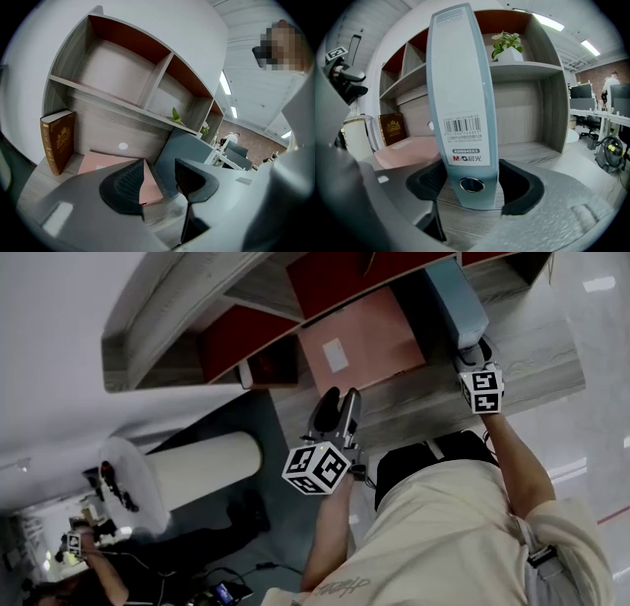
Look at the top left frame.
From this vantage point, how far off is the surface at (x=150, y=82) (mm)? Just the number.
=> 237
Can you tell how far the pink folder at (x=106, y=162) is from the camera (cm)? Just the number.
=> 27.1
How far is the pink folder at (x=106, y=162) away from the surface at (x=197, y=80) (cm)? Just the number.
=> 53.2
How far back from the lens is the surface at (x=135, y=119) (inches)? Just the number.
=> 13.4
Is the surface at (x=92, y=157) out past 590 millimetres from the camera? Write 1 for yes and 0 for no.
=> 0
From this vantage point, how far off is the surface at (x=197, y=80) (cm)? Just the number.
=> 26.6
